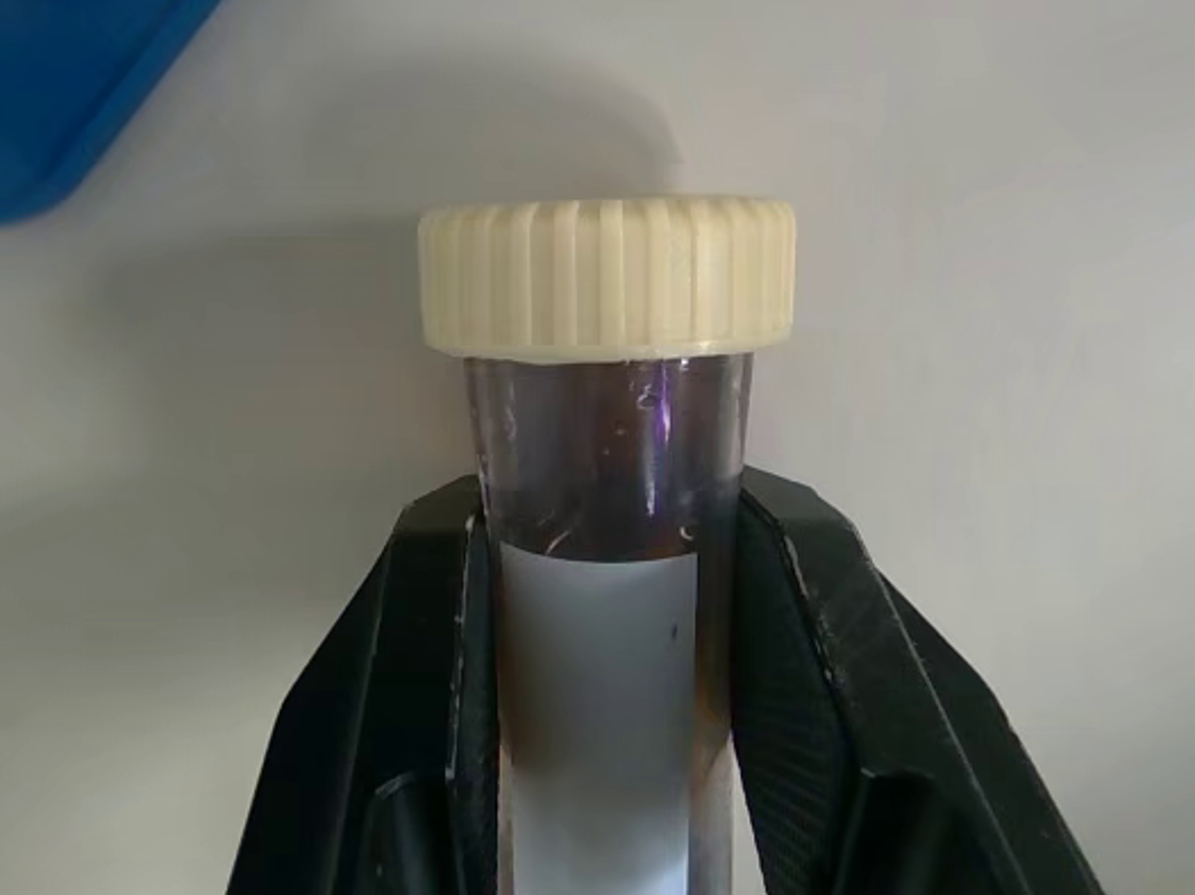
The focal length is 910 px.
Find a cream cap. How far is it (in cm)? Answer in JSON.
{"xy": [605, 280], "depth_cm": 7.2}
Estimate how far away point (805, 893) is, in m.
0.068
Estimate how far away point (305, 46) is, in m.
0.093
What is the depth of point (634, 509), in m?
0.077
